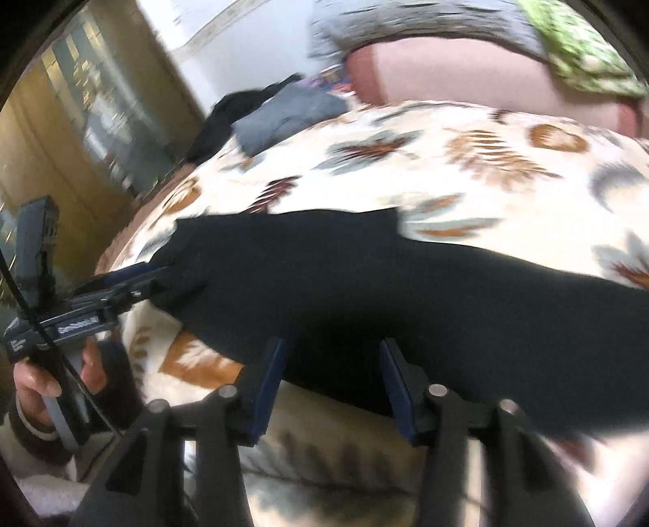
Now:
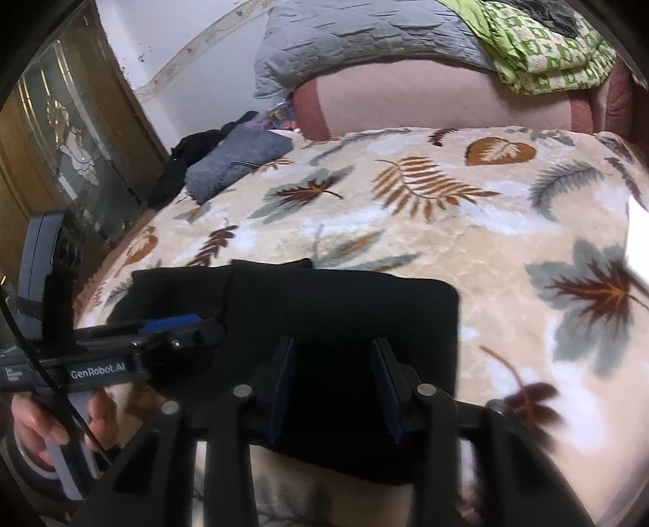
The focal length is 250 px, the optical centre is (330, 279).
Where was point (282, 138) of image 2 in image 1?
[337, 99]
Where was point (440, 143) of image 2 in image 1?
[505, 122]
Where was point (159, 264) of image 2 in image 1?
[207, 212]
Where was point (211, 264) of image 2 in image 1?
[271, 211]
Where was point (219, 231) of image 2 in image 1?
[278, 180]
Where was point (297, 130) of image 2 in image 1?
[352, 93]
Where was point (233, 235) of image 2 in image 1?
[296, 185]
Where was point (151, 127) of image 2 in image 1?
[188, 87]
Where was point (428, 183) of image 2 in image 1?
[500, 156]
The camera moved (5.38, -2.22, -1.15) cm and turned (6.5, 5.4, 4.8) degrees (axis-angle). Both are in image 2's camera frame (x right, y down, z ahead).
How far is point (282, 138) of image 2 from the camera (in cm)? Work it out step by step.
Match in image 1: (337, 99)
Lens distortion: too large to triangulate
Depth ~ 49.2 cm
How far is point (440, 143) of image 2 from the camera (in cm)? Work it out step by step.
Match in image 1: (505, 122)
Lens distortion: too large to triangulate
Depth ~ 34.7 cm
